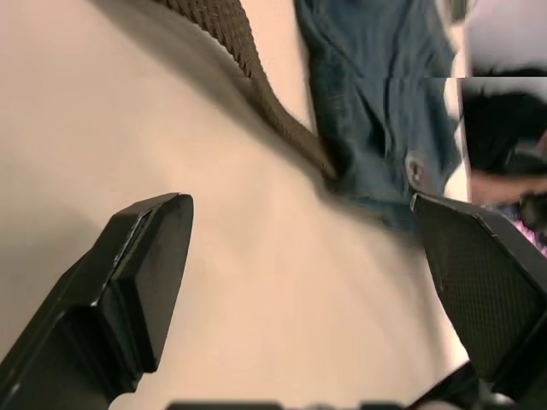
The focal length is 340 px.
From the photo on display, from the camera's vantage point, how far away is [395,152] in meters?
0.265

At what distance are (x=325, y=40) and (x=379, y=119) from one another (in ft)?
0.212

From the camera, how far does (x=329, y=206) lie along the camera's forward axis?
0.225 m

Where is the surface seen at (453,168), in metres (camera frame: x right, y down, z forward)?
(0.206, -0.040, 0.379)

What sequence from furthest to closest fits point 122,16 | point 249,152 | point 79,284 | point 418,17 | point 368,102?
1. point 418,17
2. point 368,102
3. point 249,152
4. point 122,16
5. point 79,284

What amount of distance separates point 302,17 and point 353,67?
5.0 cm

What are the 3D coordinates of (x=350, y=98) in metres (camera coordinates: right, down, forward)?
(0.052, -0.070, 0.225)

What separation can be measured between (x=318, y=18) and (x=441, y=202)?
189 millimetres

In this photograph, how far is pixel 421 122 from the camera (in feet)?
1.075

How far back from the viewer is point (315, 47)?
0.748ft

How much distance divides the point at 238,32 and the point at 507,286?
13.3cm

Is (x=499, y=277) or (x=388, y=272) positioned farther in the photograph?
(x=388, y=272)

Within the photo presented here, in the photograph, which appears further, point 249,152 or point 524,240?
point 249,152

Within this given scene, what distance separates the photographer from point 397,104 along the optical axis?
28.6cm

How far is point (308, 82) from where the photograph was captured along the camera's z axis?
0.228 metres

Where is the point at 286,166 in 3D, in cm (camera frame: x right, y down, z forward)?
(0.8, -2.2, 19.7)

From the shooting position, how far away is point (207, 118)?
156 mm

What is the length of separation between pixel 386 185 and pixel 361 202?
0.022 metres

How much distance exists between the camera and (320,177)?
8.74 inches

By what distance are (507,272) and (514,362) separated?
1.7 centimetres

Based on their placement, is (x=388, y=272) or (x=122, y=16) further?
(x=388, y=272)

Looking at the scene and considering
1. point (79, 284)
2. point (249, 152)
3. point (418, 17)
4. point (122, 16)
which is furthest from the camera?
point (418, 17)

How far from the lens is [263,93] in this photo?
166 mm
